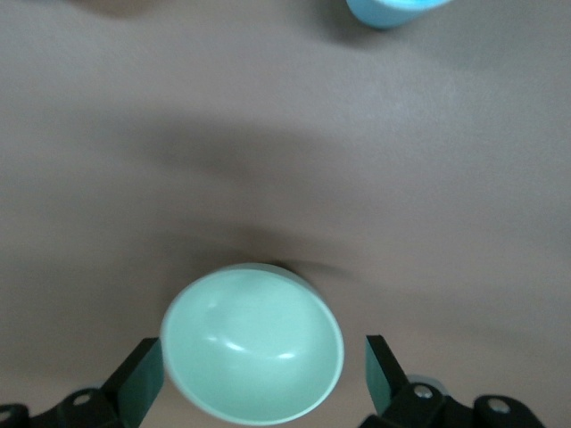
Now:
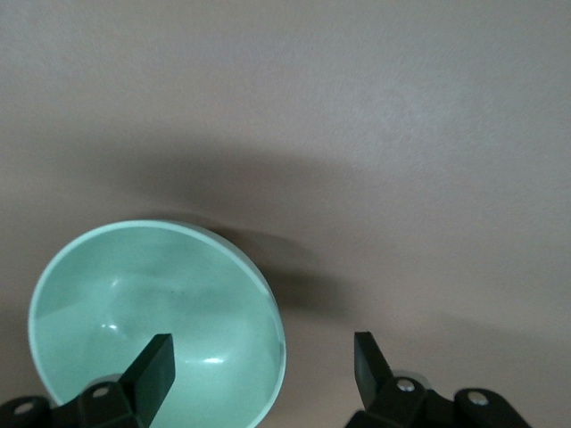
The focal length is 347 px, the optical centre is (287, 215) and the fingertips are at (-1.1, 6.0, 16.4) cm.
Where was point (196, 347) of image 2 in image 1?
[274, 347]
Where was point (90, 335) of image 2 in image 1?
[200, 347]
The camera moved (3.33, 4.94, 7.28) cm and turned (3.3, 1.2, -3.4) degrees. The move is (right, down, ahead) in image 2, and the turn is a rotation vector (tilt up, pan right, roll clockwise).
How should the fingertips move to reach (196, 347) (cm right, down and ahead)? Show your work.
In image 1: (274, 347)
Lens distortion: small
Without the rotation = (274, 347) rotated by (-3.3, -1.2, 3.4) degrees = (258, 369)
Disparity in x = 258 - 196 = 62 px
Pixels from centre = 258 - 287 = -29 px
Depth = (focal length * move right - pixels from centre * move ahead) / disparity = (347 * 3.33 - (-29) * 7.28) / 62 = (1155.51 - (-211.12)) / 62 = 1366.63 / 62 = 22.0 cm
Right of the camera = (x - centre x) * depth / focal length = (196 - 287) * 22.0 / 347 = -5.8 cm
Down from the camera = (y - centre y) * depth / focal length = (347 - 215) * 22.0 / 347 = 8.4 cm
From the fingertips = (right, down, depth) - fingertips = (-5.8, 8.4, 22.0) - (-1.1, 6.0, 16.4) = (-4.7, 2.4, 5.6) cm
Would closing now pinch that exact spot? no
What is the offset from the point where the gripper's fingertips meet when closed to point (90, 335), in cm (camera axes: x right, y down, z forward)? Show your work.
In image 1: (200, 347)
Lens distortion: small
Without the rotation = (200, 347) rotated by (-3.3, -1.2, 3.4) degrees = (182, 365)
Disparity in x = 182 - 90 = 92 px
Pixels from centre = 182 - 287 = -105 px
Depth = (focal length * move right - pixels from centre * move ahead) / disparity = (347 * 3.33 - (-105) * 7.28) / 92 = (1155.51 - (-764.4)) / 92 = 1919.91 / 92 = 20.9 cm
Right of the camera: about -12.0 cm
Down from the camera: about 7.4 cm
From the fingertips = (right, down, depth) - fingertips = (-12.0, 7.4, 20.9) - (-1.1, 6.0, 16.4) = (-10.9, 1.4, 4.5) cm
Would closing now pinch that exact spot? no
